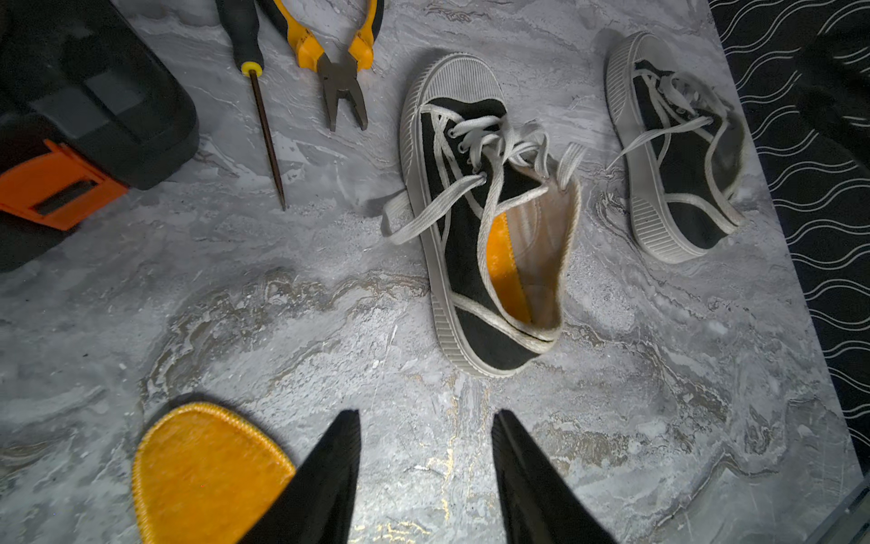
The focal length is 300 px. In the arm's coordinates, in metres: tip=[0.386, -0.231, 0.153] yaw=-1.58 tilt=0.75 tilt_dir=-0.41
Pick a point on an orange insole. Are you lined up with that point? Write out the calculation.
Orange insole: pixel (500, 248)
Where the gripper would land if lowered straight down: (363, 371)
Error right in the picture ≈ 0.095 m
Error up in the picture ≈ 0.085 m
Picture right, in the arm's axes = (cos(yaw), sin(yaw)) = (cos(-1.58), sin(-1.58)) = (-0.009, -1.000)
Picture up, in the arm's axes = (-sin(yaw), cos(yaw)) = (1.000, -0.009)
Move = error right × picture right + error up × picture up = 0.095 × (-0.009, -1.000) + 0.085 × (1.000, -0.009) = (0.084, -0.096) m
Goal = tip + move = (0.386, -0.231) + (0.084, -0.096) = (0.470, -0.327) m
Length of the move = √(0.084² + (-0.096)²) = 0.128 m
Lined up (within 0.02 m)? 0.128 ≥ 0.02, so no
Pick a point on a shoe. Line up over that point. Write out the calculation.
Shoe: pixel (681, 133)
Where the gripper would land if lowered straight down: (363, 371)
Error right in the picture ≈ 0.295 m
Error up in the picture ≈ 0.206 m
Picture right, in the arm's axes = (cos(yaw), sin(yaw)) = (cos(-1.58), sin(-1.58)) = (-0.009, -1.000)
Picture up, in the arm's axes = (-sin(yaw), cos(yaw)) = (1.000, -0.009)
Move = error right × picture right + error up × picture up = 0.295 × (-0.009, -1.000) + 0.206 × (1.000, -0.009) = (0.203, -0.297) m
Goal = tip + move = (0.386, -0.231) + (0.203, -0.297) = (0.589, -0.528) m
Length of the move = √(0.203² + (-0.297)²) = 0.360 m
Lined up to begin with (within 0.02 m)? 0.360 ≥ 0.02, so no
